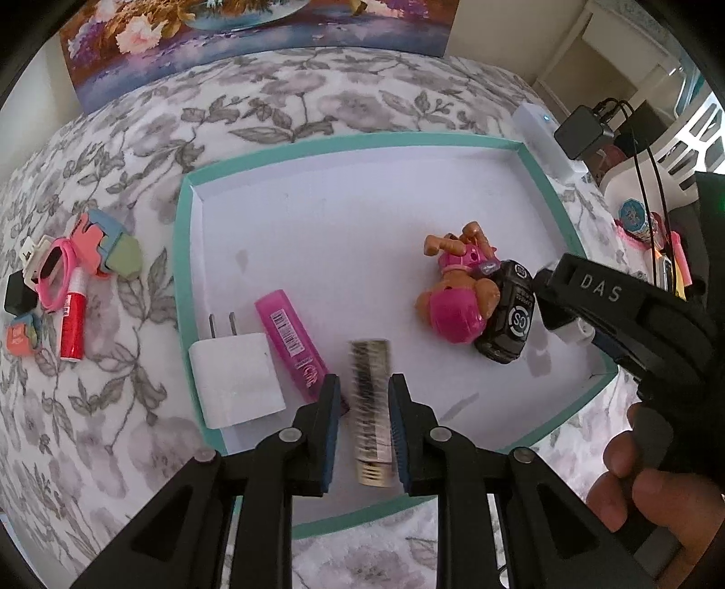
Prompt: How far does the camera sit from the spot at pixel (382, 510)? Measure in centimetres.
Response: About 12.3 cm from the camera.

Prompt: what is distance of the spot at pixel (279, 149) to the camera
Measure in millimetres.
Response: The camera is 159 mm from the spot at pixel (279, 149).

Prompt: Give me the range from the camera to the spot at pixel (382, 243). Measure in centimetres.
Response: About 18.2 cm.

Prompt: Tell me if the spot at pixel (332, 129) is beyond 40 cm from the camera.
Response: no

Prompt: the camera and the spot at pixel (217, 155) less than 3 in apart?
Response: no

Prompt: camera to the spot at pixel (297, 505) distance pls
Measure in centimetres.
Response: 13.7 cm, roughly.

